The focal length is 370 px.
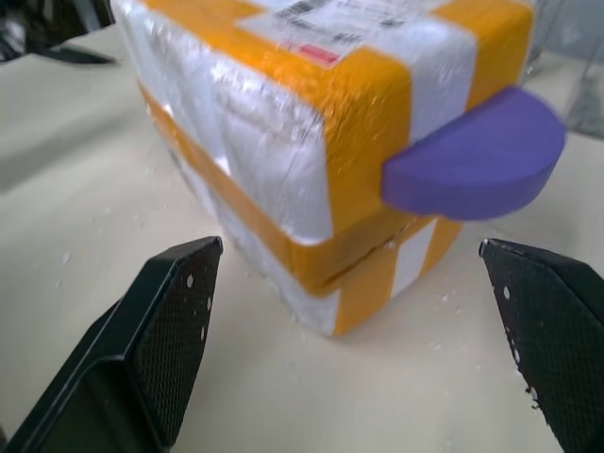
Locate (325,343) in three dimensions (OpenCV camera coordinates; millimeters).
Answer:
(21, 89, 284)

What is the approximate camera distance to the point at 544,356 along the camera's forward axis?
0.243 ft

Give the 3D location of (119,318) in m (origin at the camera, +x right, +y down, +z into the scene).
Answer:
(-0.030, 0.016, 0.062)

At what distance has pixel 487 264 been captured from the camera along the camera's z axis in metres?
0.099

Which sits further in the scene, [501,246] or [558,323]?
[501,246]

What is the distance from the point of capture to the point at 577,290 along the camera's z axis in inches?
2.63

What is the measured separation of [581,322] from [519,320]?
0.020 meters

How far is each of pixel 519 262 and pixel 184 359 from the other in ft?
0.248

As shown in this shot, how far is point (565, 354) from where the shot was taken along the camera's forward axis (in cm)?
6.8

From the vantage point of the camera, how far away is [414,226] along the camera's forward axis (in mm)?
230

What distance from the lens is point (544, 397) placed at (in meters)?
0.074

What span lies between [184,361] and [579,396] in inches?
2.85

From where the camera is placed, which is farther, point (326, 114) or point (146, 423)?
point (326, 114)

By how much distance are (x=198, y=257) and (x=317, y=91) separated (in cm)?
6.9

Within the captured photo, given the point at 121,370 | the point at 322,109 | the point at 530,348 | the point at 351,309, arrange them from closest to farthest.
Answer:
the point at 121,370, the point at 530,348, the point at 322,109, the point at 351,309

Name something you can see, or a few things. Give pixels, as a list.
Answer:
- crate [283,260]

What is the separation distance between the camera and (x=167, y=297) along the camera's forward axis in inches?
2.62

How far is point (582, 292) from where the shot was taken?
0.217ft
